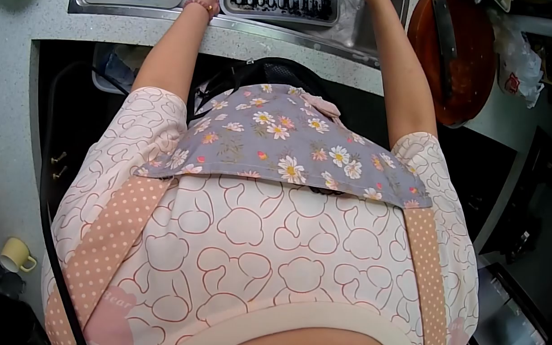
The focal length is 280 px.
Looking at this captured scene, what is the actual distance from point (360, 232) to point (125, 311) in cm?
17.0

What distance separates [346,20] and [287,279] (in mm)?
790

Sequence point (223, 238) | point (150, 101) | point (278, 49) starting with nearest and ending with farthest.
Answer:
point (223, 238), point (150, 101), point (278, 49)

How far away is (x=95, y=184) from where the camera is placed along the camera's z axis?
0.18 metres

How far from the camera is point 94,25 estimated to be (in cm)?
41.6

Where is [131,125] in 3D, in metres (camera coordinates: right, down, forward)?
(-0.144, -0.046, 0.248)

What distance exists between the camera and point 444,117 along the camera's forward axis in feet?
2.21

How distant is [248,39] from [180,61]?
0.736 ft

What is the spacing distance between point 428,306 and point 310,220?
0.411 ft

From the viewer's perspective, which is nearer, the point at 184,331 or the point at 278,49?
the point at 184,331

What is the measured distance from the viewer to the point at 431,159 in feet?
1.04

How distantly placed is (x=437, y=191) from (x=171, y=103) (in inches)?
13.05

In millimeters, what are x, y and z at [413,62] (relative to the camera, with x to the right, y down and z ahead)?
(217, -161, 362)

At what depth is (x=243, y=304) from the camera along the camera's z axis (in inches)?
6.09

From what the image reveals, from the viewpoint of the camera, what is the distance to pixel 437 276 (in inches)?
7.65

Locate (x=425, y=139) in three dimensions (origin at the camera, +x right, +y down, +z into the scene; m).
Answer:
(0.205, -0.040, 0.335)

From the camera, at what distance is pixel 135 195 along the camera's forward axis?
164 millimetres

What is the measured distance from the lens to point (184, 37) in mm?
363

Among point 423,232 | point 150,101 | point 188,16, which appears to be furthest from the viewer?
point 188,16

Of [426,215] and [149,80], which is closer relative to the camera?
[426,215]

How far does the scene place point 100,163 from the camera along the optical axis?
198 mm

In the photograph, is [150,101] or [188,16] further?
[188,16]

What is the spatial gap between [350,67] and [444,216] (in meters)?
0.44
